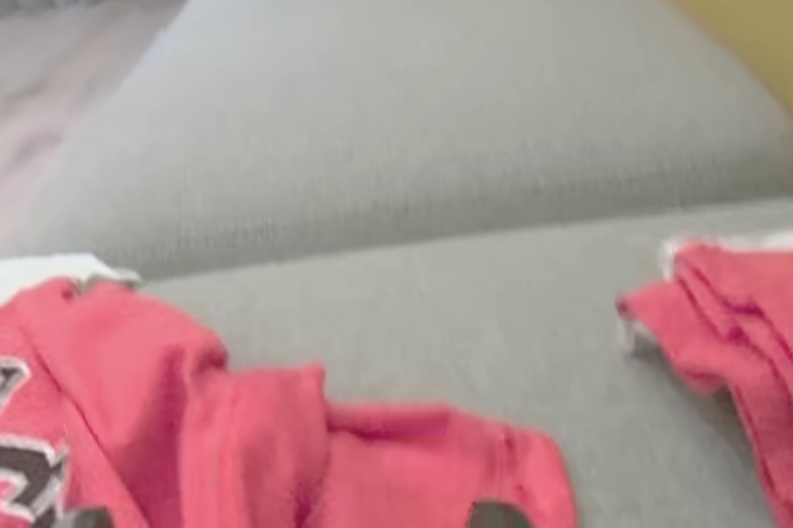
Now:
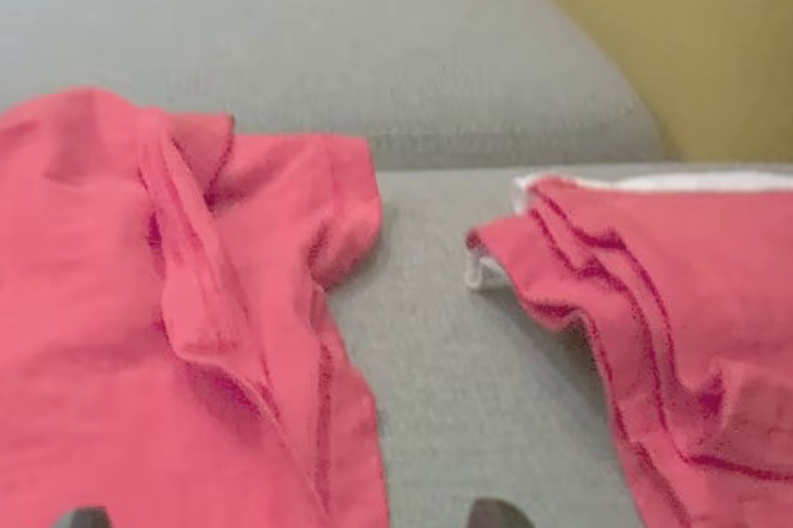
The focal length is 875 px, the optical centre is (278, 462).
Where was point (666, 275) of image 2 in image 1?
out of view
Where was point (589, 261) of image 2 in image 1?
[733, 328]
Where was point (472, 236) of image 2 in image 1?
[622, 303]
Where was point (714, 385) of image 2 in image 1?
out of view
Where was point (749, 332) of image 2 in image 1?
out of view
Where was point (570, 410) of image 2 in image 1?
[722, 462]
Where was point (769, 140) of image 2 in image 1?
out of view
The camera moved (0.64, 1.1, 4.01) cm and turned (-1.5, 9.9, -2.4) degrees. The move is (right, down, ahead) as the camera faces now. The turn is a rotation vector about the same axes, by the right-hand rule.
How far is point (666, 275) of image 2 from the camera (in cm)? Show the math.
In image 1: out of view, so can't triangulate
Depth ≈ 19.9 cm
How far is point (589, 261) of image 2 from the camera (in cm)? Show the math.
In image 1: (733, 328)
Lens distortion: small
Without the rotation = (733, 328) rotated by (1.5, -9.9, 2.4) degrees = (562, 330)
Shift in y = 330 - 261 = 69 px
Pixels from centre = 330 - 462 = -132 px
Depth = (focal length * move down - pixels from centre * move ahead) / shift = (875 * 1.1 - (-132) * 4.01) / 69 = (962.5 - (-529.32)) / 69 = 1491.82 / 69 = 21.6 cm
